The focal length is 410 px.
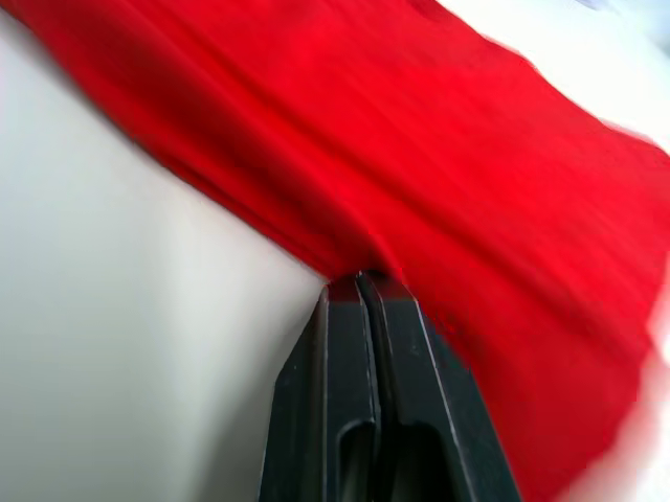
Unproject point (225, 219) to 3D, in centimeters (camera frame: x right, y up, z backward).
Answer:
(-2.5, 0.7, -9.4)

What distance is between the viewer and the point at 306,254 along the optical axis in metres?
0.10

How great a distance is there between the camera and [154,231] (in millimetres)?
94

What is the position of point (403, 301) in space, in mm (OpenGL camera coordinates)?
(12, -10, -73)

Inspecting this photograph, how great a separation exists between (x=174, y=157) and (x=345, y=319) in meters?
0.06

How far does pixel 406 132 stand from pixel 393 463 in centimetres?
9.3

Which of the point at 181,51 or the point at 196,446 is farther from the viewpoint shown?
the point at 181,51

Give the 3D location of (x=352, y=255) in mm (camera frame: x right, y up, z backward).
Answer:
(4, -2, -94)

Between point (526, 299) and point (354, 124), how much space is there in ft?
0.21

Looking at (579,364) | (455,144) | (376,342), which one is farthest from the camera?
(455,144)

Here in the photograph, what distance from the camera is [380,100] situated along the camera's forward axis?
12.8cm

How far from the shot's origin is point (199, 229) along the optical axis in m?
0.10

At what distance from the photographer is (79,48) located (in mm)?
98

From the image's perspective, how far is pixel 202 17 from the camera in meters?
0.12

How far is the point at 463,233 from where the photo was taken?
105mm

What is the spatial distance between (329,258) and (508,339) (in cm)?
4.5

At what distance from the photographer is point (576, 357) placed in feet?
0.30

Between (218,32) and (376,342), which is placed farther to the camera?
(218,32)

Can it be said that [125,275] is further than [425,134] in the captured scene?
No

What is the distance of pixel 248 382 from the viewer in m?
0.08

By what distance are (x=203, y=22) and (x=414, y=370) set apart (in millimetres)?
110

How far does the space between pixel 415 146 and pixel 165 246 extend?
0.07m

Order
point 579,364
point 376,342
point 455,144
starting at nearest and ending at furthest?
1. point 376,342
2. point 579,364
3. point 455,144
